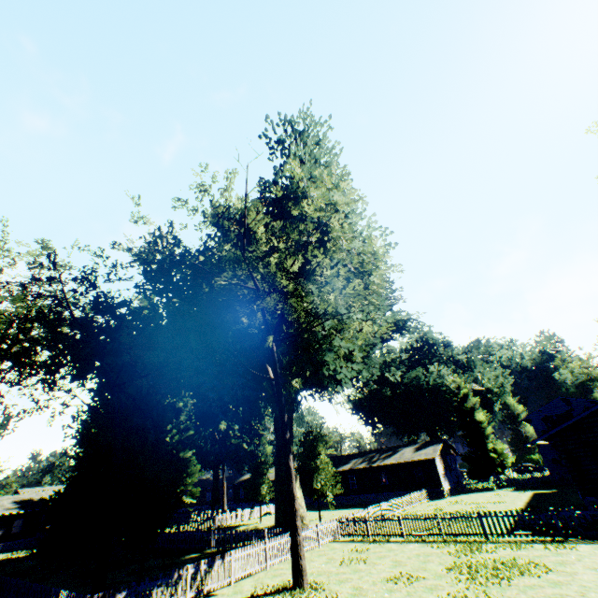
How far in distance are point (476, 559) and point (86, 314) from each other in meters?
25.7

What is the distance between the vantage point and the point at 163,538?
90.8 ft

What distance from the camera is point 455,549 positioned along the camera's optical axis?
50.9 feet

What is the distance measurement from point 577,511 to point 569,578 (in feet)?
21.0

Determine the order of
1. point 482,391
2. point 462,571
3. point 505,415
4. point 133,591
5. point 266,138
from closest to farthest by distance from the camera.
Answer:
point 133,591
point 462,571
point 266,138
point 482,391
point 505,415

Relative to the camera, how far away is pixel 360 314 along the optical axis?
26625mm

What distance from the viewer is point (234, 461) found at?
59.8 m

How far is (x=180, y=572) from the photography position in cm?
1330

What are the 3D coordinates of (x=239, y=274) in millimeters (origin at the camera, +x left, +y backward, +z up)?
(3253, -16391, 1357)

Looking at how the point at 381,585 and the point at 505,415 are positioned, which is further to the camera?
the point at 505,415

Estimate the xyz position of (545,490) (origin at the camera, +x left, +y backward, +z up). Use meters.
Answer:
(-26.89, -32.66, -20.87)

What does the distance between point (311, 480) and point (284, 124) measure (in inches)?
1251

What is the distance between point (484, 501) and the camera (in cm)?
3038

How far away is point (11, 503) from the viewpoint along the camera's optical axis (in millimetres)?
43438

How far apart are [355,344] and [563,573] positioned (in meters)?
12.7

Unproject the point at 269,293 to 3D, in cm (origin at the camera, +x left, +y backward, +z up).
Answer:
(163, -1658, 28)

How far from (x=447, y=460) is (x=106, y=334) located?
45082 millimetres

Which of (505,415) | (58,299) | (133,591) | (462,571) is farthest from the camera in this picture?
(505,415)

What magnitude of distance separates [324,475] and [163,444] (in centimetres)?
1645

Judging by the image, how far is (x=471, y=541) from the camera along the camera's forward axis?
16797 millimetres

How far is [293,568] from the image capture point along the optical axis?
43.7 feet

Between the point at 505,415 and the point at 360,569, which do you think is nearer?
the point at 360,569
